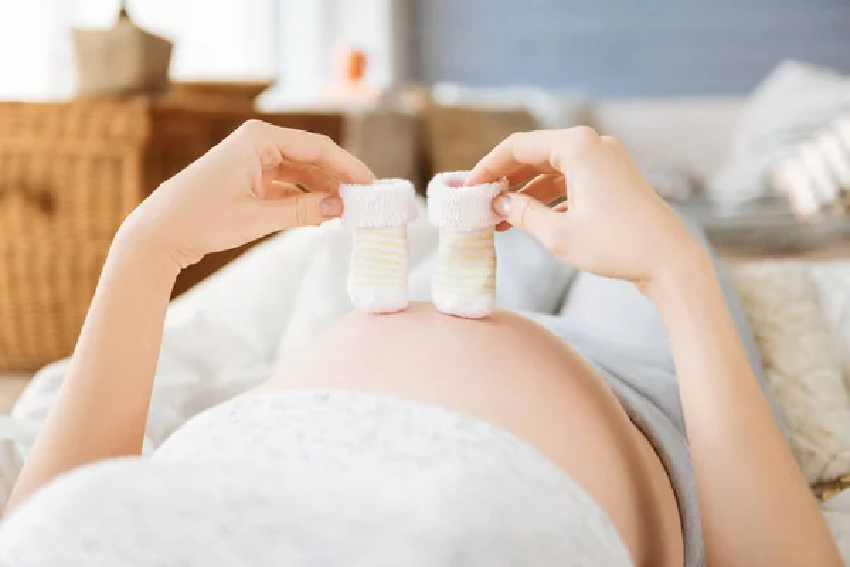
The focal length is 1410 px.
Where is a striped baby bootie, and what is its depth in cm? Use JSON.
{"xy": [463, 244], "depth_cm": 92.7}
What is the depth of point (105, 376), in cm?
85.9
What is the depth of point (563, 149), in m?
0.845
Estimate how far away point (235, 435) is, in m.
0.753
